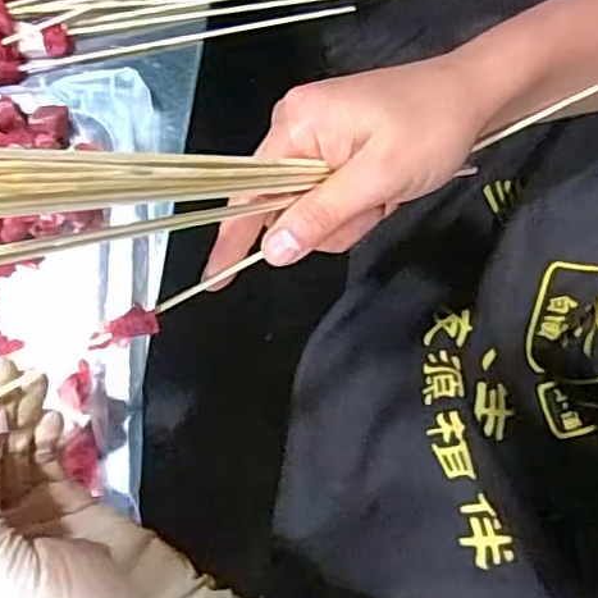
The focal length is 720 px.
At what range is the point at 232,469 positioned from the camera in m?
0.519

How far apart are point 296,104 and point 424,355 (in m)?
0.261

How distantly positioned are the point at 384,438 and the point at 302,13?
27.8cm

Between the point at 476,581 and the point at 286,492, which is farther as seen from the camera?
the point at 286,492

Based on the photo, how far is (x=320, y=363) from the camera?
53.6 centimetres

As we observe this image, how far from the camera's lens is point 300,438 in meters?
0.526

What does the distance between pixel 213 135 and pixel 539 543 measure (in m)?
0.315

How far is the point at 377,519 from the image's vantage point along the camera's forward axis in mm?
476

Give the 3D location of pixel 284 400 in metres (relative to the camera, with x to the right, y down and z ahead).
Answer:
(-0.012, 0.071, 0.538)

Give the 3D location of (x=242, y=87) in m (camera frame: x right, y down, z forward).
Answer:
(-0.039, -0.145, 0.480)

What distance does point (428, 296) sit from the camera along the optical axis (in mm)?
518

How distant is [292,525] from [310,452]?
4.9cm

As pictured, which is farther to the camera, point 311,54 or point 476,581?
point 311,54

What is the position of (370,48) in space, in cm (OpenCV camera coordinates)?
(4.7, -16.8, 47.3)

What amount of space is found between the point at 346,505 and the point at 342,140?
0.291m

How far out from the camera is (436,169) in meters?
0.283

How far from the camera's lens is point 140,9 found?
390 mm

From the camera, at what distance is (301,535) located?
19.51 inches

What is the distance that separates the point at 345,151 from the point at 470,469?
228 millimetres

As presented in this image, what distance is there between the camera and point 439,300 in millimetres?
516
